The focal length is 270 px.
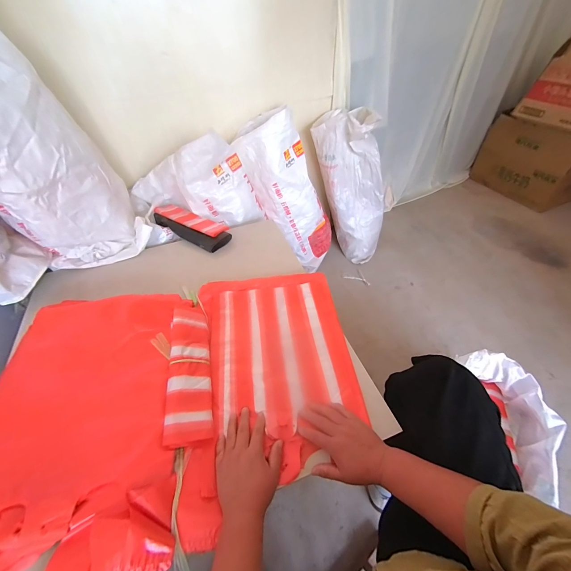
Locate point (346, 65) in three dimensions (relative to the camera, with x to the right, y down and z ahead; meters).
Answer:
(0.246, -0.894, 1.112)

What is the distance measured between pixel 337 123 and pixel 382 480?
110.3 cm

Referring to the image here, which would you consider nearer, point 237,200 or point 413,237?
point 237,200

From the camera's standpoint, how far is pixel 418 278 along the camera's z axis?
132.3 centimetres

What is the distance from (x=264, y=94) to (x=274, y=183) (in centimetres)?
37.8

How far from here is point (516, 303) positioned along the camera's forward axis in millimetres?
1197

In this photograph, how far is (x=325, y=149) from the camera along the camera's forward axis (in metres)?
1.133

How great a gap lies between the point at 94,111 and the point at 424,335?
1497 millimetres

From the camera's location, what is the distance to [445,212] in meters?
1.646

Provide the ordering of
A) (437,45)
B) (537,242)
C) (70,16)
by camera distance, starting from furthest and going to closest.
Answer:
(537,242) → (437,45) → (70,16)

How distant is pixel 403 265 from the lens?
1384 mm

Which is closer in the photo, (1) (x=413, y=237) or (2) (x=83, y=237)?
(2) (x=83, y=237)

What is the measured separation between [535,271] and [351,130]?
114.2 centimetres

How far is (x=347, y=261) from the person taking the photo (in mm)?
1442

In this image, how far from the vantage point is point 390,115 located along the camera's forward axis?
148.6 cm

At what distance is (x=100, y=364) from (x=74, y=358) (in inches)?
2.36

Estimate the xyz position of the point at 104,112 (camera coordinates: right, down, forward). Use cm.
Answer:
(-60.7, -57.9, 91.7)

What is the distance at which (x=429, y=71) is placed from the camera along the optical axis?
1.377m

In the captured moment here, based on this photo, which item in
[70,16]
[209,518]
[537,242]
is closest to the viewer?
[209,518]

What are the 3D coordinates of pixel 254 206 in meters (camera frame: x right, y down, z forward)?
(-0.120, -0.305, 1.058)

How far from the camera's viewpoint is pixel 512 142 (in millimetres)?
1609

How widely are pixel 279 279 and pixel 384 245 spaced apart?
913mm

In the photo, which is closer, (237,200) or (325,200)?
(237,200)
